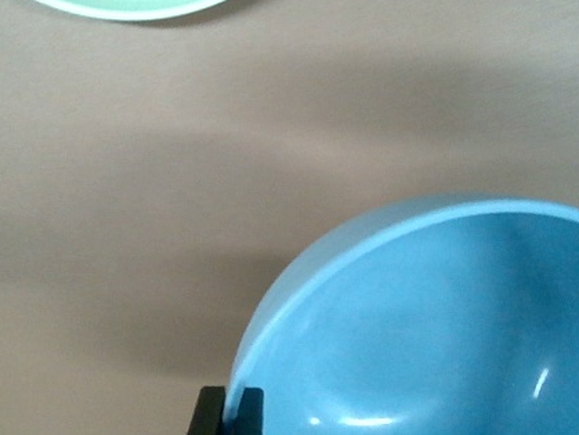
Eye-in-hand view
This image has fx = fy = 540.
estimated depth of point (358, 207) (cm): 27.5
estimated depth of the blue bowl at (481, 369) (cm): 19.7
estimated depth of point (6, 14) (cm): 24.1
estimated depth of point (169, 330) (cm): 29.2
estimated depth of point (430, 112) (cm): 26.2
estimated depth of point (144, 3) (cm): 22.8
